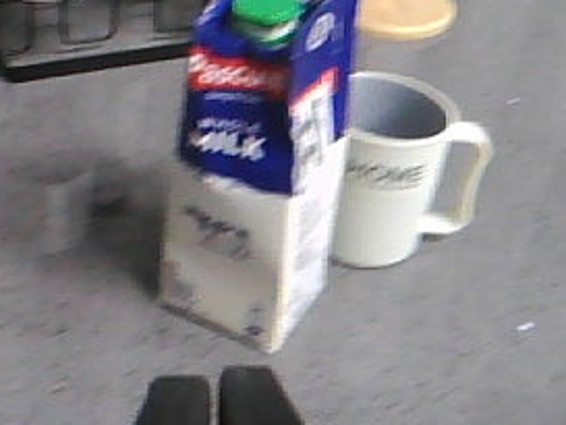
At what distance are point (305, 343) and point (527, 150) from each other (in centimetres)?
26.7

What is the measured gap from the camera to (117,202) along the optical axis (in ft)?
2.111

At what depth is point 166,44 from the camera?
2.633ft

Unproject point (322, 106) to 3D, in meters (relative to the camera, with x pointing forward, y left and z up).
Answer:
(0.500, -0.019, 0.052)

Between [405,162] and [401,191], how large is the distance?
2.1 centimetres

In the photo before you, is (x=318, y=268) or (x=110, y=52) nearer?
(x=318, y=268)

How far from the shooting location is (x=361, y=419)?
52.5cm

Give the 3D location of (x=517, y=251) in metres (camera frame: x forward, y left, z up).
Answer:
(0.646, -0.146, -0.024)

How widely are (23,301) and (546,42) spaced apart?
52.8cm

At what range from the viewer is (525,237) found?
658mm

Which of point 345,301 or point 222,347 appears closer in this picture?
point 222,347

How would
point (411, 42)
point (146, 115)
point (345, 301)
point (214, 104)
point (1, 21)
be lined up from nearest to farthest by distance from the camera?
point (214, 104)
point (345, 301)
point (146, 115)
point (1, 21)
point (411, 42)

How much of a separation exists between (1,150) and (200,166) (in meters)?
0.222

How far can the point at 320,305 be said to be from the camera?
1.935 ft

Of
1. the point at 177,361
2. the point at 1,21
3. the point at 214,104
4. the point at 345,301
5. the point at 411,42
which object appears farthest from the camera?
the point at 411,42

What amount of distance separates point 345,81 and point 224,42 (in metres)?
0.076

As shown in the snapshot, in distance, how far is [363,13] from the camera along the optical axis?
2.920ft

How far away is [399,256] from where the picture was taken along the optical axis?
0.625 metres

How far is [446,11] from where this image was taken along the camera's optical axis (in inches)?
35.56

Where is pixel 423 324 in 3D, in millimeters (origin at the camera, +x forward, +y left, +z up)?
(586, -80, -64)

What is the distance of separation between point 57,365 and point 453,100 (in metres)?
0.402

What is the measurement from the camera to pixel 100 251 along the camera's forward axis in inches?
23.74

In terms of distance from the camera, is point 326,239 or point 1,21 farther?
point 1,21
